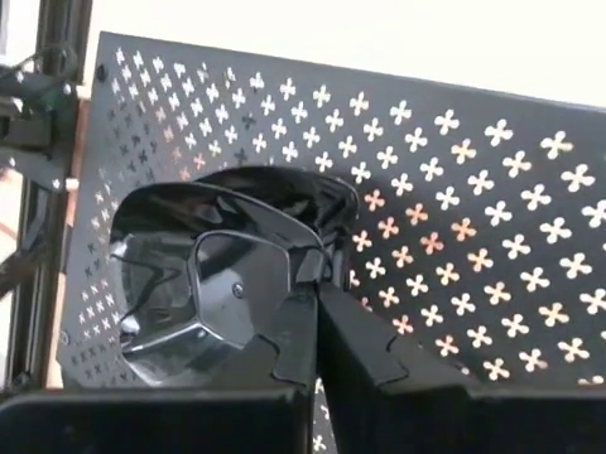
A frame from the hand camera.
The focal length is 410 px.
Between the tray seen at (462,189) and point (465,237), what's the distance? Measure in cm. Reply in plain English.
~1.6cm

Between point (111,353) and point (461,325), what's the distance? Measure in cm. Reply in plain English.
~19.8cm

Between point (13,262) and point (516,194), what's the distance? Measure in cm. Reply in plain English.
~54.0cm

